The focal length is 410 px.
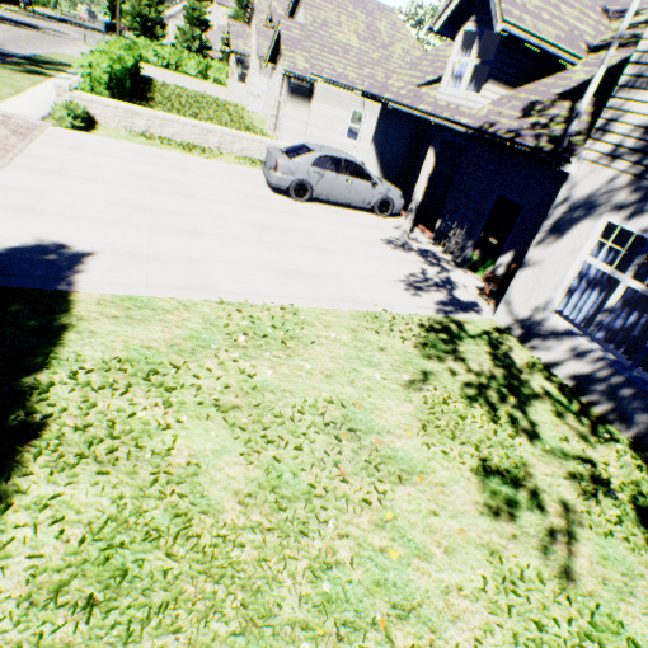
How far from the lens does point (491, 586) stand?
360cm

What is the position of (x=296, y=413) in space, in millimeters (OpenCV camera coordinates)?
(-319, 1109, 4983)

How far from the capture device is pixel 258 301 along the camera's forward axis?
7.09 m

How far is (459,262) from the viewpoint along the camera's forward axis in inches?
478

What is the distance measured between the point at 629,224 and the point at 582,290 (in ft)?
4.73

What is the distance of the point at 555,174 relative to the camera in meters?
9.22

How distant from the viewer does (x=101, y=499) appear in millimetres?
3536

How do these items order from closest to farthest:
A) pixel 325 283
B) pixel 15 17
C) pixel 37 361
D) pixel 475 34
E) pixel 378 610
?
pixel 378 610, pixel 37 361, pixel 325 283, pixel 475 34, pixel 15 17

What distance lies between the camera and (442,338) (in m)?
7.65

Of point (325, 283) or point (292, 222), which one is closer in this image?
point (325, 283)

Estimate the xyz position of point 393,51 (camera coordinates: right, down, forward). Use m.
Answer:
(3.97, -15.20, 23.25)

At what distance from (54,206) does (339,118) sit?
17270mm

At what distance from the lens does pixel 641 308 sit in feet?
21.2

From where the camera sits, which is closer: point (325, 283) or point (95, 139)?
point (325, 283)

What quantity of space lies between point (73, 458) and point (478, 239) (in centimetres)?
1085

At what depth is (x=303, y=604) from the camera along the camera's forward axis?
3148 millimetres

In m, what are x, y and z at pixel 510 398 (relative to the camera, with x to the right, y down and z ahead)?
(3.06, 1.22, 6.41)

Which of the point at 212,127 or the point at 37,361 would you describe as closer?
the point at 37,361

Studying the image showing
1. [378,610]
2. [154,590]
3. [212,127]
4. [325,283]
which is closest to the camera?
[154,590]

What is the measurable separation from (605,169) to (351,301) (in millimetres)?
5030

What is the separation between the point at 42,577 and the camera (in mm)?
2961

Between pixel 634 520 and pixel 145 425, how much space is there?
588cm

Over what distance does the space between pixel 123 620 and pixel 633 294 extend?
26.6 ft
